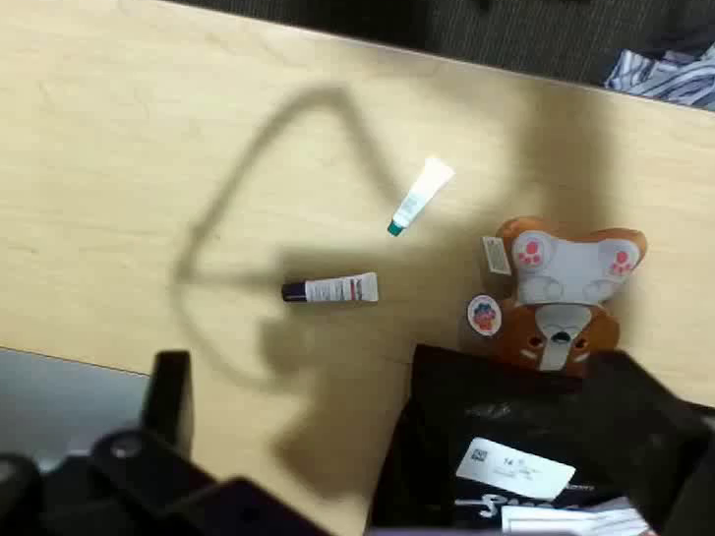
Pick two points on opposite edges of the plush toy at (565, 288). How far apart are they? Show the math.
Actual size ≈ 11.2 cm
Endpoints: (555, 371), (572, 236)
Size in pixels = √((572 − 555)² + (371 − 236)²) = 136 px
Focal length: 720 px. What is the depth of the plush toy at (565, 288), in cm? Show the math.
Depth = focal length × actual size ÷ size in pixels = 720 × 11.2 ÷ 136 = 59.3 cm
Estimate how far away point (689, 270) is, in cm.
58.7
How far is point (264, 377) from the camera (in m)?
0.699
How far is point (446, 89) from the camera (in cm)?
56.0
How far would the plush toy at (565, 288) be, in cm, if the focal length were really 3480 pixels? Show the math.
Depth = focal length × actual size ÷ size in pixels = 3480 × 11.2 ÷ 136 = 286.6 cm
